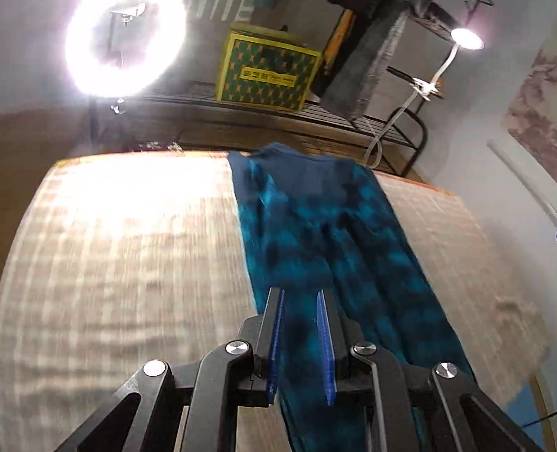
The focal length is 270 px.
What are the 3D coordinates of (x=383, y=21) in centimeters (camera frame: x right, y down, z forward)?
(33.2, -68.5, 65.0)

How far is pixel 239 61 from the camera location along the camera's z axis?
0.819 metres

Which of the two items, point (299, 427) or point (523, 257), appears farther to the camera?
point (523, 257)

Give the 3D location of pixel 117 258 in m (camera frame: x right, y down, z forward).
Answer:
(-0.232, 0.044, 0.334)

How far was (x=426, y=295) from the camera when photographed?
14.52 inches

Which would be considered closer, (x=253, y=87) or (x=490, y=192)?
(x=253, y=87)

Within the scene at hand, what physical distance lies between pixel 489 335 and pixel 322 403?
40.9 centimetres

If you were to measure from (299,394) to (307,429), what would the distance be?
0.041m

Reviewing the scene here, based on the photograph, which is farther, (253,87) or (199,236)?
(253,87)

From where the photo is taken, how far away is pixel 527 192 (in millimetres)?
885

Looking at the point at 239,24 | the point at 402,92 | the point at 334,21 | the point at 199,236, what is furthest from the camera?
the point at 402,92

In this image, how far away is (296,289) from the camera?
0.335m

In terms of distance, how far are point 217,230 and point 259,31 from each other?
84.6 cm

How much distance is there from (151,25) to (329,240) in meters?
0.562

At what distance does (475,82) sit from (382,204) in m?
1.443

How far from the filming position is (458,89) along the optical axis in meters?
1.268

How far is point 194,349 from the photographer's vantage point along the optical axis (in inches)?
11.14

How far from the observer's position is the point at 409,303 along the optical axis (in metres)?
0.357

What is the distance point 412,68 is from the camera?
4.229ft

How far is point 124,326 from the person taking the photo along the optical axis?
27.5 centimetres

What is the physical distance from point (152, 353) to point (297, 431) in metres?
0.183

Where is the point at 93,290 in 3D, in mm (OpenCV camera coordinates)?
(-250, 84, 291)

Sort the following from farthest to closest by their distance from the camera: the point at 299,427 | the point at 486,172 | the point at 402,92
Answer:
the point at 402,92, the point at 486,172, the point at 299,427
